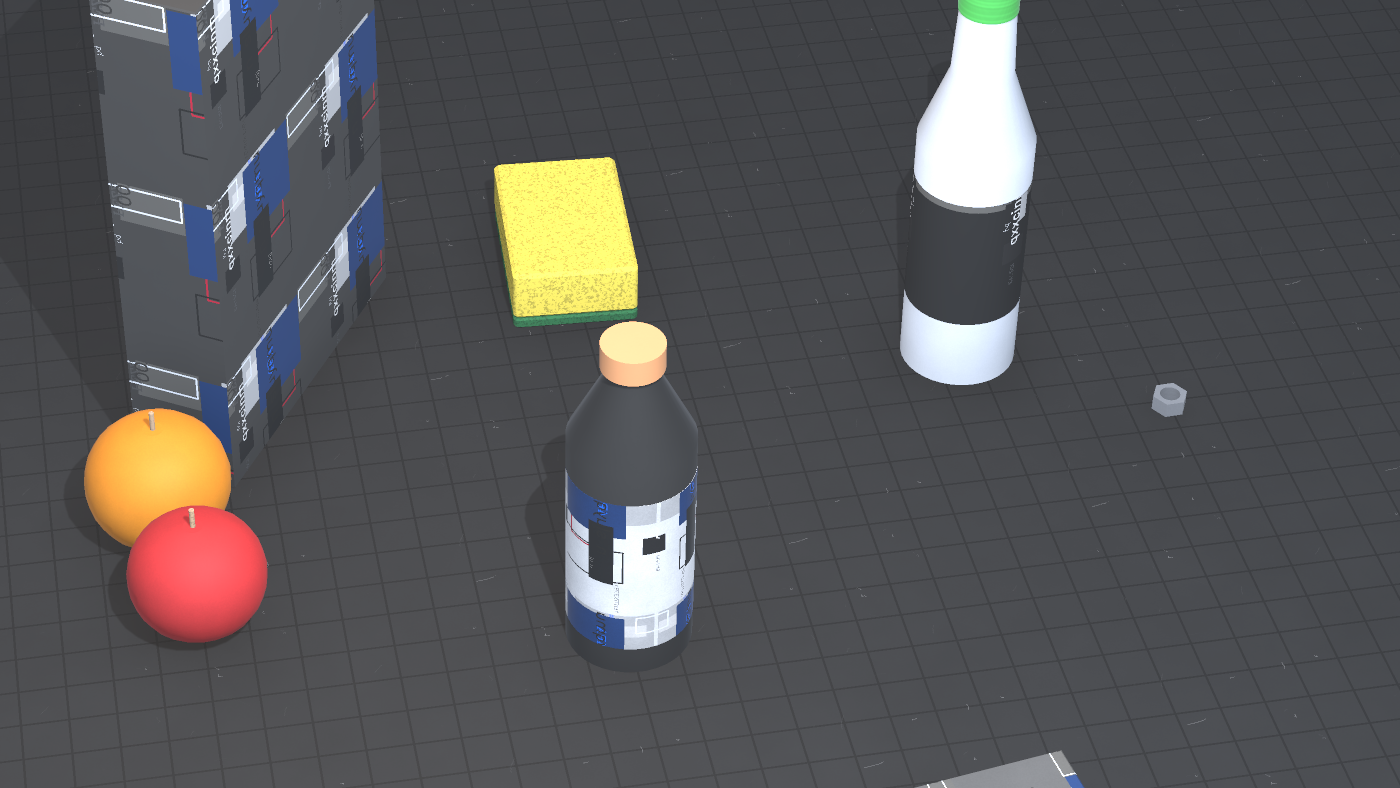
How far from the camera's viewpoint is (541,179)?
1860 mm

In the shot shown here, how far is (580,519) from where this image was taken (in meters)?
1.572

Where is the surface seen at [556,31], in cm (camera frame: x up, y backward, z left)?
(21.4, -203.2, 8.5)

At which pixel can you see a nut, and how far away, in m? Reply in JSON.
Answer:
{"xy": [1169, 399], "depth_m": 1.784}

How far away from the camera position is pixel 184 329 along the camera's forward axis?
5.437 ft

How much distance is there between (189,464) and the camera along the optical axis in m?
1.640

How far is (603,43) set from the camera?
2.024 meters

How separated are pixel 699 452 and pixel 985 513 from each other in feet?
0.487

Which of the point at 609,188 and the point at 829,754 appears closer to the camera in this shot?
the point at 829,754

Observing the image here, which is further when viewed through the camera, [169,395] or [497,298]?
[497,298]

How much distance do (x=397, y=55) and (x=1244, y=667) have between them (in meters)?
0.662

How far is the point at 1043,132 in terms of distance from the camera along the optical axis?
77.38 inches

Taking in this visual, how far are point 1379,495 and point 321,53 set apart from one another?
572 millimetres

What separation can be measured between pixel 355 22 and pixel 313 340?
0.550 feet

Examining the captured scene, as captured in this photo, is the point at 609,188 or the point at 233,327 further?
the point at 609,188

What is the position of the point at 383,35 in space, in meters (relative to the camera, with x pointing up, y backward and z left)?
(0.211, -2.025, 0.186)

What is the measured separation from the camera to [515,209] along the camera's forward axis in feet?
6.034

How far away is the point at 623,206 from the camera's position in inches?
72.66
